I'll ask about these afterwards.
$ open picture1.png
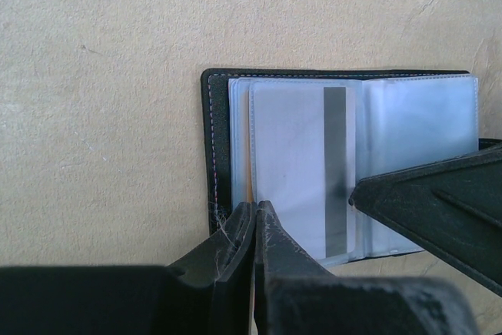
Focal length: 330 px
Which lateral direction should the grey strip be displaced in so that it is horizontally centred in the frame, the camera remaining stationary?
left
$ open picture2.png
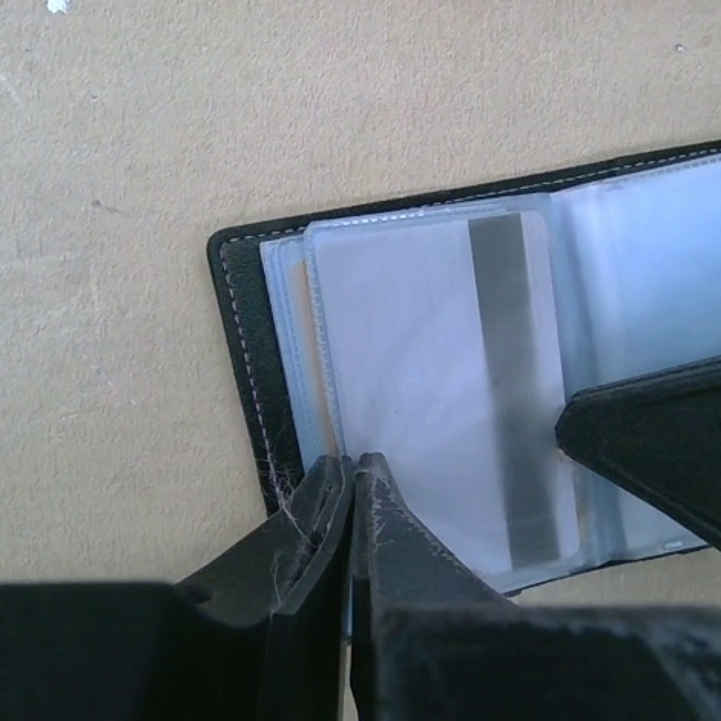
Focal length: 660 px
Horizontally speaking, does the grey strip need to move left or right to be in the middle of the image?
left
